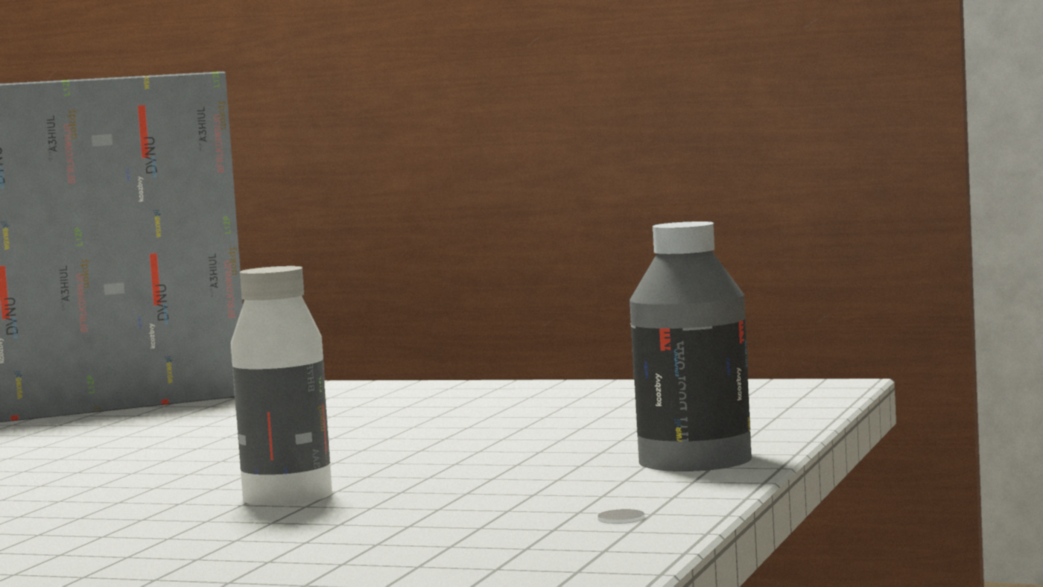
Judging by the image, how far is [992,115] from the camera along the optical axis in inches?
148.98

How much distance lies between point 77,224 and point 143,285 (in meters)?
0.057

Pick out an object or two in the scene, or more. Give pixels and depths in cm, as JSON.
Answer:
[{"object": "bottle", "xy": [690, 357], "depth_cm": 96.1}]

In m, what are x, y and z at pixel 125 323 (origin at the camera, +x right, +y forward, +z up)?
(-0.255, 1.272, -0.019)

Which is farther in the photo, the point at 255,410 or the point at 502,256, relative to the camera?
the point at 502,256

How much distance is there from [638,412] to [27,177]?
47.2 cm

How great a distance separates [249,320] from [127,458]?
0.193 meters

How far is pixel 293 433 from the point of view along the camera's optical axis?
0.942 meters

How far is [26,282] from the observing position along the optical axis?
1250 mm

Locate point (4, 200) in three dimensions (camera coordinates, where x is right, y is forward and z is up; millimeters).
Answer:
(-325, 1242, 59)

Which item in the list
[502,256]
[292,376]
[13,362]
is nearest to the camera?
[292,376]

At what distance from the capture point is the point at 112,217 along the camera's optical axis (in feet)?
4.147

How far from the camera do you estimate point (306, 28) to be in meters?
1.624

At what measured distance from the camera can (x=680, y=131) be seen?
1523mm

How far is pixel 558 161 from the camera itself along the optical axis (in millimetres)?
1561

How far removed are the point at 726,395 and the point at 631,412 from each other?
0.187 metres

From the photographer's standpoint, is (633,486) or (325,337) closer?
(633,486)

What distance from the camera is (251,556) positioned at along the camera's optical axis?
0.842 m
